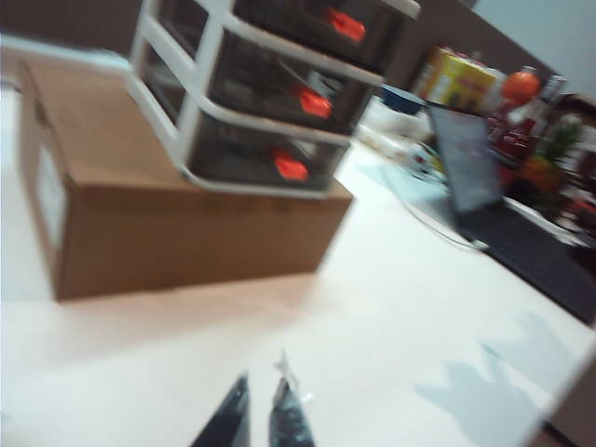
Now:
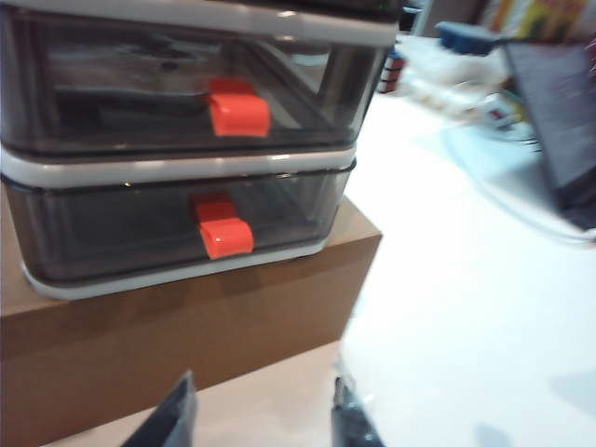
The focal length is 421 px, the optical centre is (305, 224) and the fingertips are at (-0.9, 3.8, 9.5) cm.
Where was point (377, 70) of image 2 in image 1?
[369, 96]
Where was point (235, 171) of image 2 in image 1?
[299, 135]
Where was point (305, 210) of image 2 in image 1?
[322, 168]
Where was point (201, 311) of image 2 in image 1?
[259, 219]
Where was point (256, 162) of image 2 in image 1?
[310, 132]
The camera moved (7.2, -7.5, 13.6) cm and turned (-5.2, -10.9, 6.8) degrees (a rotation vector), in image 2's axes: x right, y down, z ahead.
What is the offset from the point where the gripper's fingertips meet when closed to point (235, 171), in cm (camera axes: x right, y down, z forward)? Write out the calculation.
In image 1: (299, 135)
Lens distortion: small
With the camera's turn undone = (299, 135) rotated by (5.2, 10.9, -6.8) degrees = (367, 89)
Disparity in x = 367 - 235 = 132 px
Pixels from centre = 367 - 305 = 62 px
Depth = (focal length * move right - pixels from centre * move ahead) / disparity = (421 * 7.2 - 62 * 13.6) / 132 = (3031.2 - 843.2) / 132 = 2188 / 132 = 16.6 cm
Right of the camera = (x - centre x) * depth / focal length = (235 - 305) * 16.6 / 421 = -2.8 cm
Down from the camera = (y - centre y) * depth / focal length = (171 - 224) * 16.6 / 421 = -2.1 cm
Offset = (right, down, depth) - fingertips = (-2.8, -2.1, 16.6) - (-0.9, 3.8, 9.5) = (-1.9, -5.9, 7.1) cm
Is that point where the fingertips would close? no
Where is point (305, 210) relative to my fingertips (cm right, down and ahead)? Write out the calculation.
In image 1: (322, 168)
Lens distortion: small
With the camera's turn undone = (322, 168) rotated by (5.2, 10.9, -6.8) degrees = (395, 120)
Disparity in x = 395 - 305 = 90 px
Pixels from centre = 395 - 305 = 90 px
Depth = (focal length * move right - pixels from centre * move ahead) / disparity = (421 * 7.2 - 90 * 13.6) / 90 = (3031.2 - 1224) / 90 = 1807.2 / 90 = 20.1 cm
Right of the camera = (x - centre x) * depth / focal length = (305 - 305) * 20.1 / 421 = 0.0 cm
Down from the camera = (y - centre y) * depth / focal length = (210 - 224) * 20.1 / 421 = -0.7 cm
Offset = (right, down, depth) - fingertips = (0.0, -0.7, 20.1) - (-0.9, 3.8, 9.5) = (0.9, -4.5, 10.6) cm
Is that point where the fingertips would close? no
